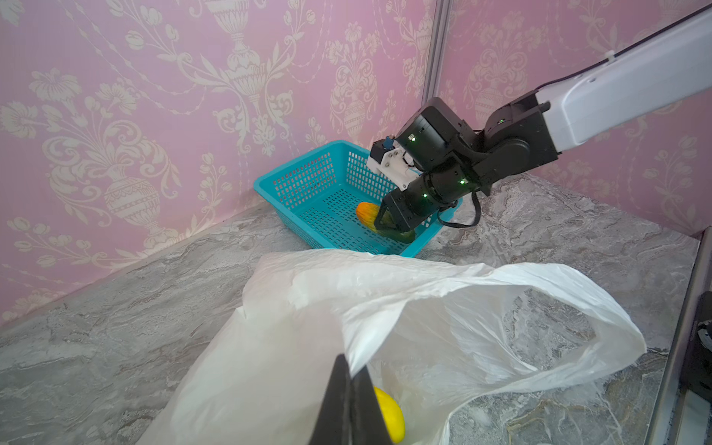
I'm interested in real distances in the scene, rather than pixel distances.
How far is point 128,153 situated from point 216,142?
0.15 m

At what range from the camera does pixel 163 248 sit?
1.851 ft

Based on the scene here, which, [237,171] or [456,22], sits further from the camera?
[456,22]

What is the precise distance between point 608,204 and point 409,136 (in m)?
0.67

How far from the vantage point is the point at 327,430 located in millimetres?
62

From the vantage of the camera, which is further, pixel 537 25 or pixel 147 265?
pixel 537 25

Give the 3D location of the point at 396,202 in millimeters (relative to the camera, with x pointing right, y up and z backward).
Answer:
(63, 30, -406)

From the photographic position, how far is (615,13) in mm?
523

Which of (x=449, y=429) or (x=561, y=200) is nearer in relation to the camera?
(x=449, y=429)

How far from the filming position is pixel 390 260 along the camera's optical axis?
0.541ft

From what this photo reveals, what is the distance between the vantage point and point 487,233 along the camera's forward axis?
1.816ft

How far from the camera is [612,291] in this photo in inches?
17.70

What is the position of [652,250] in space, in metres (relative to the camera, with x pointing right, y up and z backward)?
(0.577, -0.051, -0.511)

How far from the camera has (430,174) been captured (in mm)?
369

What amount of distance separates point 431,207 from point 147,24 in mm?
514

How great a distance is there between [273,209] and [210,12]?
36.7 cm

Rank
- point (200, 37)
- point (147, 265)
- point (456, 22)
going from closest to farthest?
point (200, 37) → point (147, 265) → point (456, 22)

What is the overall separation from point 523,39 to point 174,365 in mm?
976

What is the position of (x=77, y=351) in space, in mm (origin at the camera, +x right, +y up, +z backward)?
(-438, -190, -394)

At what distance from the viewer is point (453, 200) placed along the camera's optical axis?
14.53 inches

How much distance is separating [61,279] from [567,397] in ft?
2.79

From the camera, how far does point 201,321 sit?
425 millimetres

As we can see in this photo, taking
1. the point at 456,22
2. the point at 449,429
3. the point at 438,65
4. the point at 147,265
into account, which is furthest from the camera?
the point at 438,65
